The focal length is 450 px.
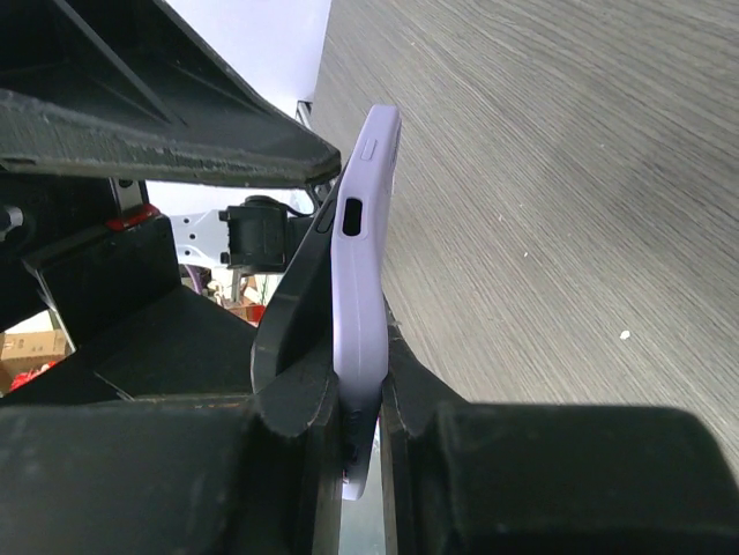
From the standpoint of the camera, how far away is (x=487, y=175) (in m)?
0.313

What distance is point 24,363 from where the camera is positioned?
12.064 ft

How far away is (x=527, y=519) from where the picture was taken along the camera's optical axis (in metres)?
0.029

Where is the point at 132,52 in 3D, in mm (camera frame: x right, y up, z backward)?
(-67, 63, -125)

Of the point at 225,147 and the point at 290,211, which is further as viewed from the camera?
the point at 290,211

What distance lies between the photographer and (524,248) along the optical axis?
283 mm

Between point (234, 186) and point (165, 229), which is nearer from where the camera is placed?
point (234, 186)

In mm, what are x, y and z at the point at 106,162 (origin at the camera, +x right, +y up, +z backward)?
(-57, 25, -97)

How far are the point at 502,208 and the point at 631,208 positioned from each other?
0.307 ft

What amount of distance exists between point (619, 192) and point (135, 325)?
230mm

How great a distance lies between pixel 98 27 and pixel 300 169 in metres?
0.072

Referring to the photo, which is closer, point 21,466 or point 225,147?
point 21,466

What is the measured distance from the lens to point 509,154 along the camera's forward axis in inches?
11.53

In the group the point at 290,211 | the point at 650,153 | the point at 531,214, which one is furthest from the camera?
the point at 290,211

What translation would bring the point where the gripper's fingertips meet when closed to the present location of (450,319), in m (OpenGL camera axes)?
(0.067, -0.016, -0.213)

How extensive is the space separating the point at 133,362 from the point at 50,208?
0.200 ft

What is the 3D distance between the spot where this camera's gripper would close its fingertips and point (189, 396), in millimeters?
67

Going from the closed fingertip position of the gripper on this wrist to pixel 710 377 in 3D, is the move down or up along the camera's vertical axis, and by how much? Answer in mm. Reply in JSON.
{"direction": "down", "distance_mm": 24}

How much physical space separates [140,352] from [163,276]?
1.37 inches

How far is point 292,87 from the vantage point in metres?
0.752

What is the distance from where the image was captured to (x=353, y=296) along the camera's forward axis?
10.2 centimetres

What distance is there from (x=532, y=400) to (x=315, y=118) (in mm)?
546

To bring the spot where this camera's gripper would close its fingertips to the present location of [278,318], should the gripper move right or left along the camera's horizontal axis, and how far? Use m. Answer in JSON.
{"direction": "left", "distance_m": 0.019}

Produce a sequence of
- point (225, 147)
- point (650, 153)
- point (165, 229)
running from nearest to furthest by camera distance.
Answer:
1. point (225, 147)
2. point (165, 229)
3. point (650, 153)

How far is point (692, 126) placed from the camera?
189 mm

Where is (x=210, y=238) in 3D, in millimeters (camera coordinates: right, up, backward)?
(-175, 42, -492)

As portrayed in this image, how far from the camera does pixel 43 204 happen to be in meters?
0.151
